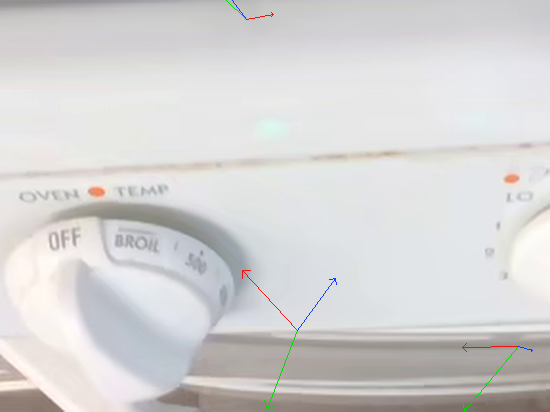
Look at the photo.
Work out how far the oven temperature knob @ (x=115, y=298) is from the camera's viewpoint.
299 mm

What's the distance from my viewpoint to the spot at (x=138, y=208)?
296 mm

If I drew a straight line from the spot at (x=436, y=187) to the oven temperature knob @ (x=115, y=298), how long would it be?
88 mm

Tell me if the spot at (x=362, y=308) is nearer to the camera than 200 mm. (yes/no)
No

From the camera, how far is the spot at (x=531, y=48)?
255 mm

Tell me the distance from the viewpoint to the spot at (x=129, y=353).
304 mm

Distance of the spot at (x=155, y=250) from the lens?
295 mm

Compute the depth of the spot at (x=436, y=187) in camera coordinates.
289 mm

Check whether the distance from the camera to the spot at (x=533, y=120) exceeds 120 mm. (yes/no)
Yes

